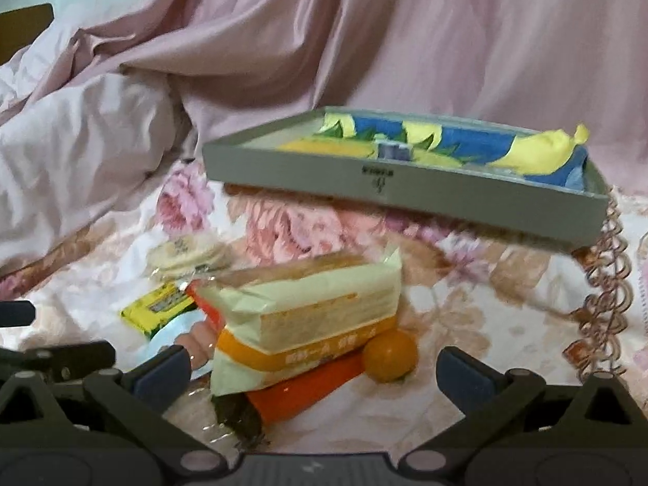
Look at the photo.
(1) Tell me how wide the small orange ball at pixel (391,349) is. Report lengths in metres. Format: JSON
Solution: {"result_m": 0.036}
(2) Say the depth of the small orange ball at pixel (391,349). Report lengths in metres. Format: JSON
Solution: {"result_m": 0.228}
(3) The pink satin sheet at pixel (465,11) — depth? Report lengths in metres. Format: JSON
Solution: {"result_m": 0.447}
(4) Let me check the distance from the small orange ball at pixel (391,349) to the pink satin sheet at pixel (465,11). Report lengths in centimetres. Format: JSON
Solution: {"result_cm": 50.1}
